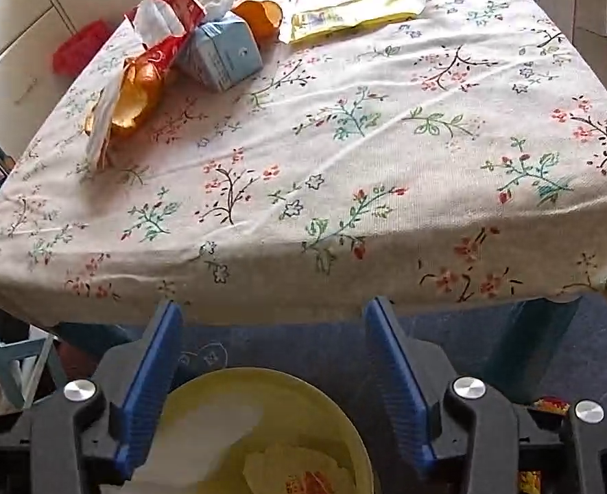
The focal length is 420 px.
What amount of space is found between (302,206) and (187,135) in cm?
12.4

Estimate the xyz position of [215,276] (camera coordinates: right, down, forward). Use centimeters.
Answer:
(-4.2, 1.4, 20.0)

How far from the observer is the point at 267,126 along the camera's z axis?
0.253 metres

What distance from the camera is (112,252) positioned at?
22.4 cm

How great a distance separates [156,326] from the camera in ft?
0.342

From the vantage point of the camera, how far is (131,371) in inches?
3.43

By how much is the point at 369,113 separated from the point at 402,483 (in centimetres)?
45.6

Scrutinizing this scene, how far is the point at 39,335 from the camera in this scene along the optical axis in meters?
0.555

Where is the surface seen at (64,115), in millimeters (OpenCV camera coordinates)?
(-257, -137, 386)

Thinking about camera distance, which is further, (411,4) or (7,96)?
(7,96)

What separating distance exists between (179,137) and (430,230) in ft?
0.620

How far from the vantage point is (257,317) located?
0.668ft

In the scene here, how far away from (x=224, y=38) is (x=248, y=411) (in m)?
0.339

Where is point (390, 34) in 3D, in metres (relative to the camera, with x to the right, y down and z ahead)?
(0.066, -0.153, 0.278)

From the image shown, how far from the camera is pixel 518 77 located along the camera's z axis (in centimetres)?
20.5

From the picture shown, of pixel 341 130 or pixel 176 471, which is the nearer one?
pixel 341 130

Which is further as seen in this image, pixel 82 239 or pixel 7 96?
pixel 7 96

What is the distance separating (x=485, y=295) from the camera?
168mm

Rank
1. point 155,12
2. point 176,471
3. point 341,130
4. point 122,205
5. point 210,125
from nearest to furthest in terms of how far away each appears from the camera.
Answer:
1. point 341,130
2. point 122,205
3. point 210,125
4. point 155,12
5. point 176,471

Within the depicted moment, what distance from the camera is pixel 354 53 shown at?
277 millimetres

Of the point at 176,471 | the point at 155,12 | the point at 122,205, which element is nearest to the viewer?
the point at 122,205

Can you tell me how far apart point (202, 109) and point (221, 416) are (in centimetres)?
28.9

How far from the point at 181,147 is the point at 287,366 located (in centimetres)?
42.7
